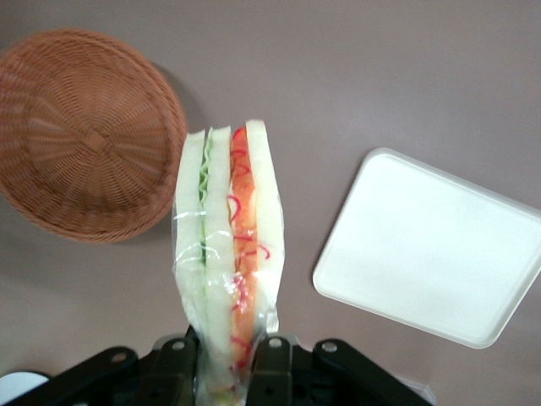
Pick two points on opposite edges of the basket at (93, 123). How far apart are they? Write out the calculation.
True size ≈ 28.7 cm
Edges: (92, 32), (92, 241)
Size in pixels = 241 - 32 = 209 px
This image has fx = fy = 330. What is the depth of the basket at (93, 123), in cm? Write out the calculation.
Distance from the camera = focal length * true size / size in pixels = 330 * 28.7 / 209 = 45.3 cm
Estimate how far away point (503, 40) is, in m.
0.499
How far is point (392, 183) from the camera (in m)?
0.541
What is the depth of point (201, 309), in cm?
12.1
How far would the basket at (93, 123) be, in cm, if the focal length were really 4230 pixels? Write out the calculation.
Distance from the camera = focal length * true size / size in pixels = 4230 * 28.7 / 209 = 580.9 cm
